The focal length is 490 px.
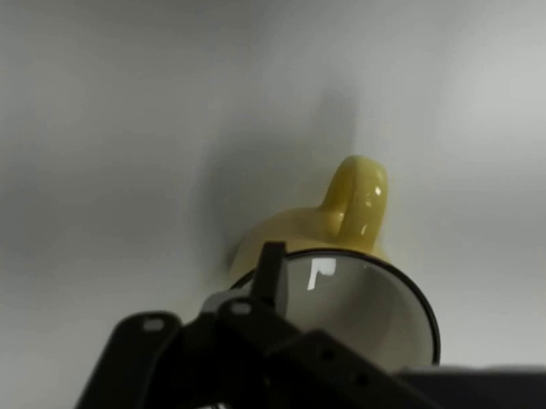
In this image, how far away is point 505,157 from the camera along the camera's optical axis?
0.843 ft

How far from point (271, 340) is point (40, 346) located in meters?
0.23

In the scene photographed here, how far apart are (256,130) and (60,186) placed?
10.2 cm

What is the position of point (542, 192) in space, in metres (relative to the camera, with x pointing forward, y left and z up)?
(0.262, -0.151, 0.007)

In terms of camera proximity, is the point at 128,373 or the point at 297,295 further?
the point at 297,295

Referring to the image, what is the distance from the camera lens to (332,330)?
0.27 metres

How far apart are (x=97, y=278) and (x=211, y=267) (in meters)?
0.06

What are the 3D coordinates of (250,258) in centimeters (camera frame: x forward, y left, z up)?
(23.5, 1.0, -2.5)

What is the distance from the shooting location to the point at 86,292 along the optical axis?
28.0 centimetres

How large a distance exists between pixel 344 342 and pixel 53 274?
159mm

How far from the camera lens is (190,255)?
10.77 inches

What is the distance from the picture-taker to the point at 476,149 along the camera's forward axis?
0.26 m

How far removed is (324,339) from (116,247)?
0.20 meters

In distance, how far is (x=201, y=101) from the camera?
25.1 centimetres

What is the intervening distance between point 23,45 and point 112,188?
0.08 m

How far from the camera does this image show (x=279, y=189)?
26.3 centimetres

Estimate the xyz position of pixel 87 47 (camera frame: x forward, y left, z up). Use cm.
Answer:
(24.5, 8.7, 7.4)

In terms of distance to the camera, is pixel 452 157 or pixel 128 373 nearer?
pixel 128 373

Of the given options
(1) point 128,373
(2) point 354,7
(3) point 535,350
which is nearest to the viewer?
(1) point 128,373

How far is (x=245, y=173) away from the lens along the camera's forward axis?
0.26 metres

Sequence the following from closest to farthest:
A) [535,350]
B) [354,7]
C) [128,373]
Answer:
1. [128,373]
2. [354,7]
3. [535,350]

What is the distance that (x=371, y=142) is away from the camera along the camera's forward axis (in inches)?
10.07
